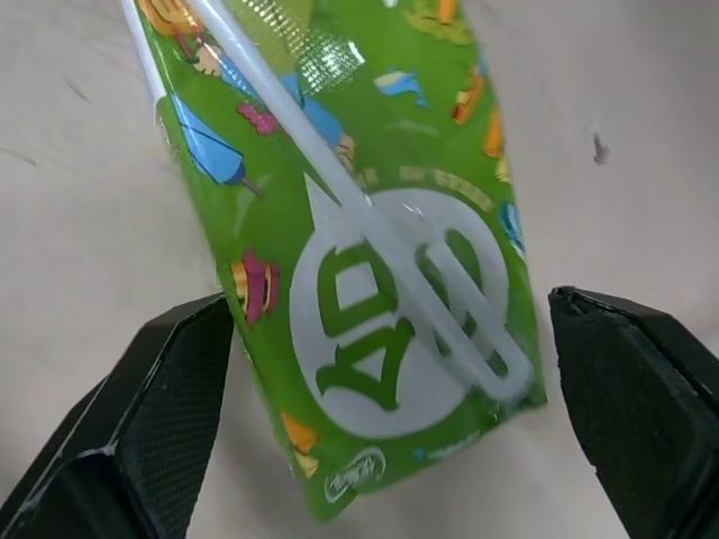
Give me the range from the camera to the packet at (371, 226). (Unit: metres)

0.089 metres

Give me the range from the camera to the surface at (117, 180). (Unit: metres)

0.096 metres

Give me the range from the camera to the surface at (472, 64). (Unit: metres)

0.096 metres

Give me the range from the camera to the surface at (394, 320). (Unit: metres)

0.092 metres

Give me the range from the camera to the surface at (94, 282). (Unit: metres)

0.096 metres

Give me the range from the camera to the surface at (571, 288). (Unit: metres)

0.103 metres

